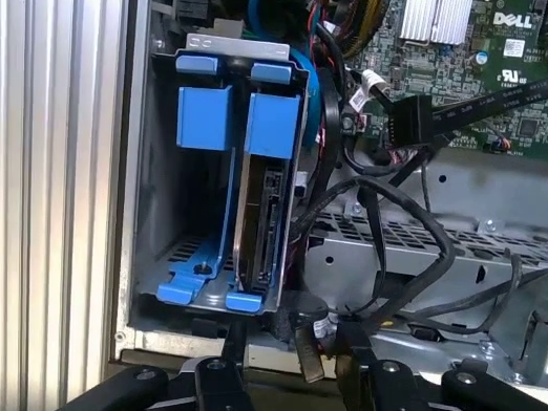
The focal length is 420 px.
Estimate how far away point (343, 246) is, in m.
0.245
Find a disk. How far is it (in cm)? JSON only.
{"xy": [265, 216], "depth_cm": 19.2}
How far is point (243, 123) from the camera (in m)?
0.198
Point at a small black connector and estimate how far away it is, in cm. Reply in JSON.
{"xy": [309, 353], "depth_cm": 16.4}
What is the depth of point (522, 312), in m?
0.215
